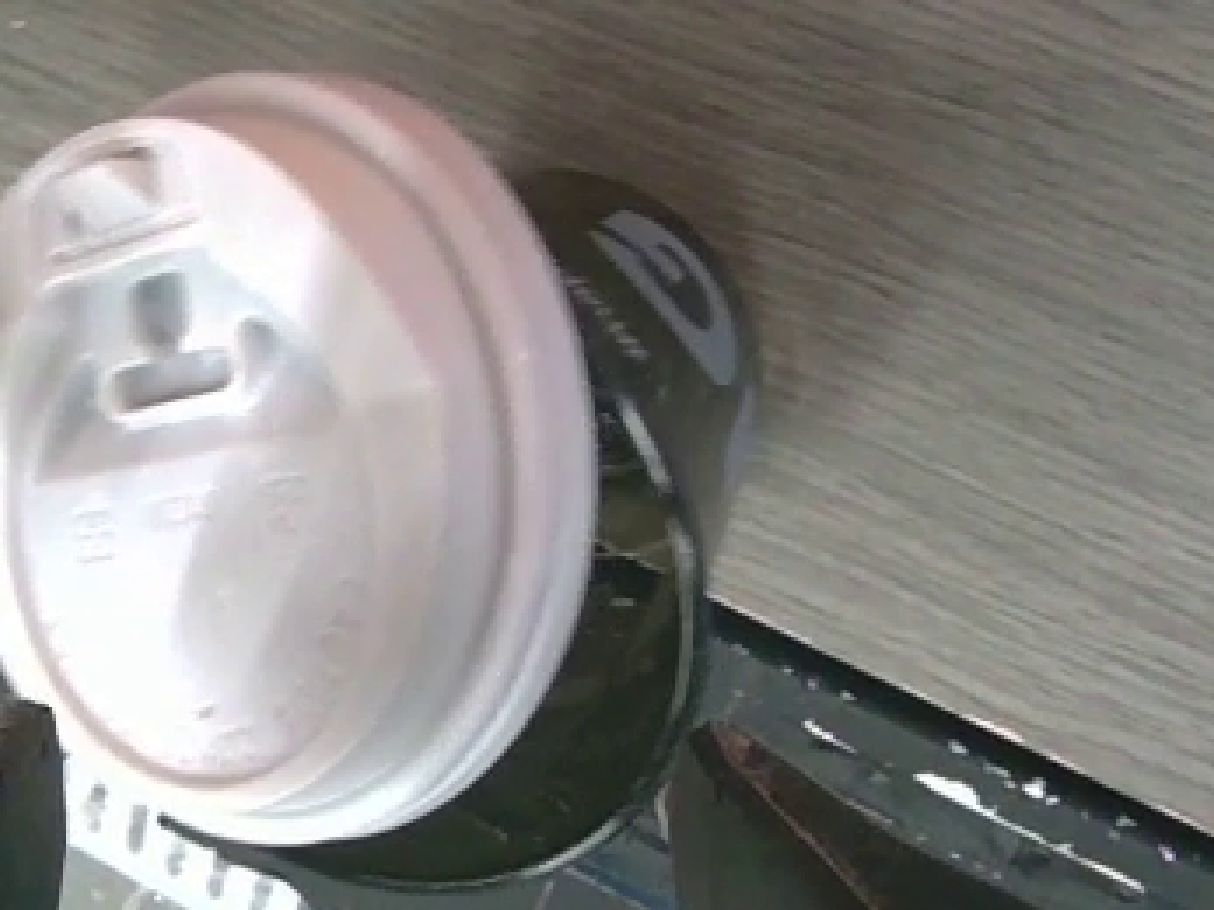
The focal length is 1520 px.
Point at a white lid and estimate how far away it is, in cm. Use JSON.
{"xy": [264, 379], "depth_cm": 16.2}
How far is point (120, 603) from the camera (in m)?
0.179
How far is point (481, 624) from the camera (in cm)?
15.3
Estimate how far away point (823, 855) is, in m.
0.105
